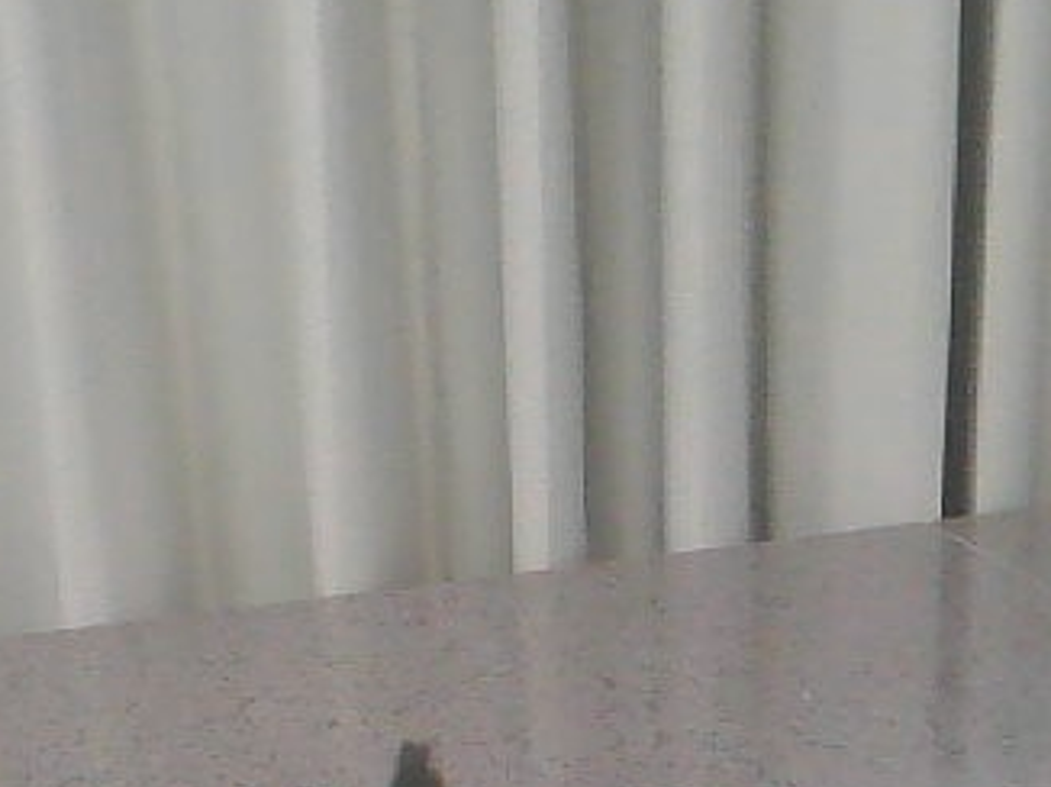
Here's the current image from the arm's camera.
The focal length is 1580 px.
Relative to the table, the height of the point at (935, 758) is 0.0 centimetres.
